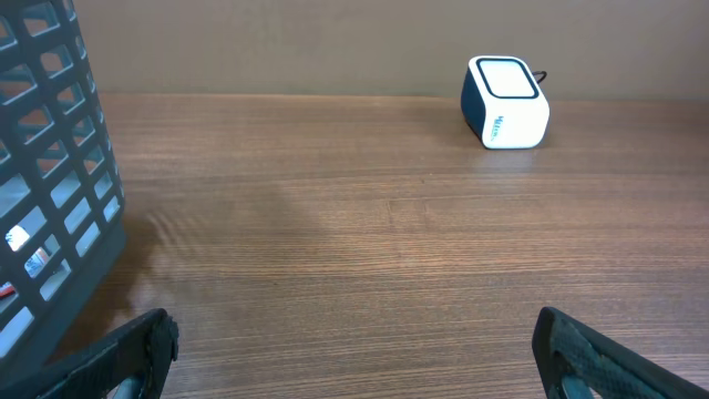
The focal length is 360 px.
- Tell me whether the jaws would still fall short of the white scanner at (503, 100) once pushed 200 millimetres along their axis.
- Yes.
- The white scanner at (503, 100) sits on which side of the fingers, left or right?
- Right.
